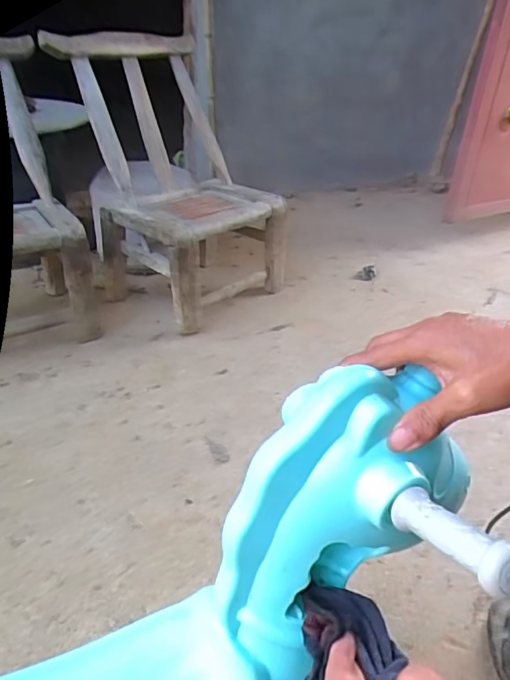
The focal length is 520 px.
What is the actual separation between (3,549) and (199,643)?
1.454 ft

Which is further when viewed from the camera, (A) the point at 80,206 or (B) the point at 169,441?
(A) the point at 80,206

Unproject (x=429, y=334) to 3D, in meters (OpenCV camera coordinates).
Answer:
(0.119, -0.004, 0.359)

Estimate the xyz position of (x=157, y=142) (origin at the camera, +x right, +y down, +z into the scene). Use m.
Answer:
(-0.255, -0.513, 1.364)

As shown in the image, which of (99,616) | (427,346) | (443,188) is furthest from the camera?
(443,188)

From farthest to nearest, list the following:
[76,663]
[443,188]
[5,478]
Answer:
[443,188], [5,478], [76,663]

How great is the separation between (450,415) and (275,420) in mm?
678

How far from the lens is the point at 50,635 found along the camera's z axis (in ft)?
2.135

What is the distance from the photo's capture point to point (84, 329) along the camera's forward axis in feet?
3.946

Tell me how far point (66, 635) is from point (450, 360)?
23.31 inches

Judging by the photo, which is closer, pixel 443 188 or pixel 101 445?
pixel 101 445

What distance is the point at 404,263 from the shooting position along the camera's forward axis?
172.5cm

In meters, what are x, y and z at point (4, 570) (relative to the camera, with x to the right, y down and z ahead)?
(-0.347, 0.320, 0.727)

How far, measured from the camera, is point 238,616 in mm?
410

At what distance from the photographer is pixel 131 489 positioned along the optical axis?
0.856m

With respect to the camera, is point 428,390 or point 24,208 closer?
point 428,390

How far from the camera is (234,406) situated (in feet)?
3.421

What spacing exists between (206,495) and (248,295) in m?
0.696

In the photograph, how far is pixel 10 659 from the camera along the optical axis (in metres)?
0.626

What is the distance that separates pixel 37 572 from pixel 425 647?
52.5cm

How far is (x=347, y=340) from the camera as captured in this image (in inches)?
51.13

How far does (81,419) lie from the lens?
3.247 feet

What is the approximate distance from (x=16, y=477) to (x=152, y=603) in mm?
338
